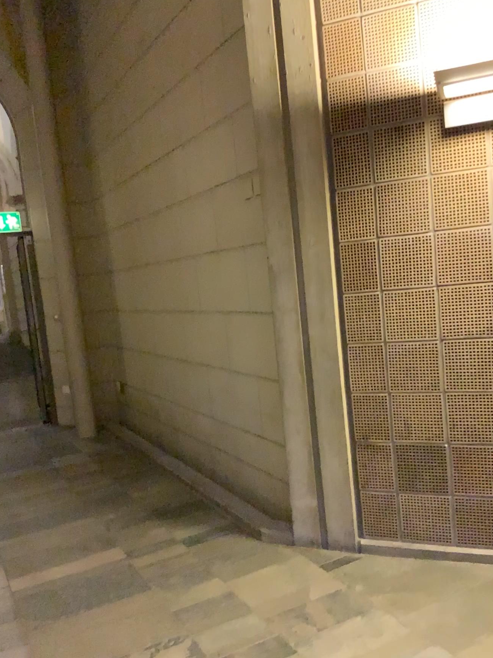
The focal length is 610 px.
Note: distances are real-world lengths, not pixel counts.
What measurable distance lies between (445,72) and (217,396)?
8.53 feet

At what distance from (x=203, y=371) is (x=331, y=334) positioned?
1664 millimetres

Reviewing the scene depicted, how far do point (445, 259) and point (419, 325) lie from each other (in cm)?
33

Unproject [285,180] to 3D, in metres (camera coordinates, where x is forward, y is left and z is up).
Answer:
(2.99, -0.19, 0.73)

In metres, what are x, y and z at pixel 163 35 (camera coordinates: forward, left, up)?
(4.38, 0.59, 2.11)

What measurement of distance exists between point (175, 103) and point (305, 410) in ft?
8.22

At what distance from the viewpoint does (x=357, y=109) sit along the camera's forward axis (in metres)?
2.85

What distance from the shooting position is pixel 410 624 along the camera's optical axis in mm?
2417

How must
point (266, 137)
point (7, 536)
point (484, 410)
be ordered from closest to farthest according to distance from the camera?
point (484, 410), point (266, 137), point (7, 536)

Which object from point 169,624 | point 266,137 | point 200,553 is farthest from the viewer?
point 200,553

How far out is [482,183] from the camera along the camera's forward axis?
269 centimetres

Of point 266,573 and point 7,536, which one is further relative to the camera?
point 7,536

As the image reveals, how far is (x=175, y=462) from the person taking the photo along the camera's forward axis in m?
4.88

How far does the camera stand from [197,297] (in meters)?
4.40

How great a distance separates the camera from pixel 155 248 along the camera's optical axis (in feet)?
16.4

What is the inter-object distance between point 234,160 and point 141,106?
172 centimetres

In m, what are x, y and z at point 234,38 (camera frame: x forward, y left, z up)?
(3.47, 0.07, 1.65)

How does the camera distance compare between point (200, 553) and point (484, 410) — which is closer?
point (484, 410)

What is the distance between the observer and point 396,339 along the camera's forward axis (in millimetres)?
2929

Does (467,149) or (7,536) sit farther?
(7,536)

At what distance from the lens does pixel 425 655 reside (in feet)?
7.27

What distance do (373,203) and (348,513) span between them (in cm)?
156

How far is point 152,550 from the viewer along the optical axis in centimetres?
332
